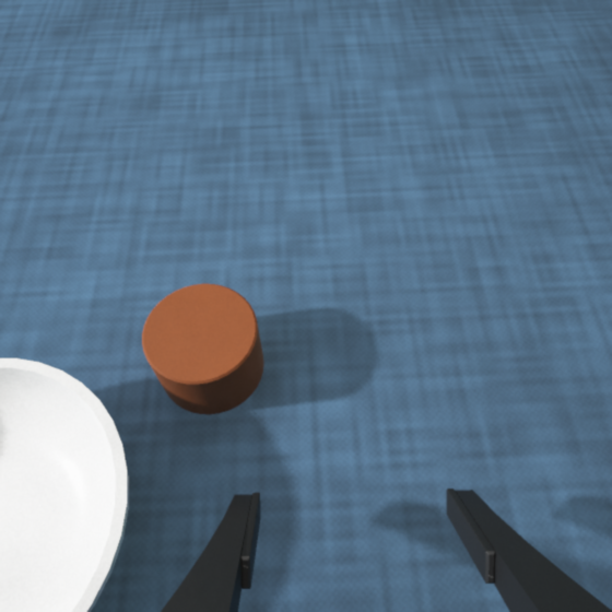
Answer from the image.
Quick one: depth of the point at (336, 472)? 16.9 centimetres
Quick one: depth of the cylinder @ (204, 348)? 16.4 centimetres
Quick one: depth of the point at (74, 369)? 18.9 centimetres
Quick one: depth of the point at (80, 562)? 15.1 centimetres
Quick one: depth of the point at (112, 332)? 19.7 centimetres
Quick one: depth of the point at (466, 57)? 27.9 centimetres
